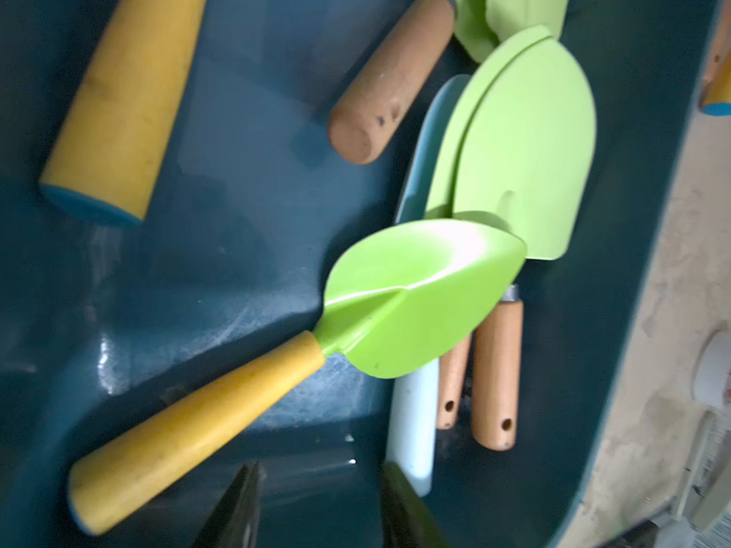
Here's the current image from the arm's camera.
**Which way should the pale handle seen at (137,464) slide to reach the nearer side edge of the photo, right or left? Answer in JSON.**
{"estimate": "left"}

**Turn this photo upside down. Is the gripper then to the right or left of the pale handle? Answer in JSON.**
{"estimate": "left"}

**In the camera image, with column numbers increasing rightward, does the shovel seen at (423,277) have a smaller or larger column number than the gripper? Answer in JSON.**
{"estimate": "larger"}

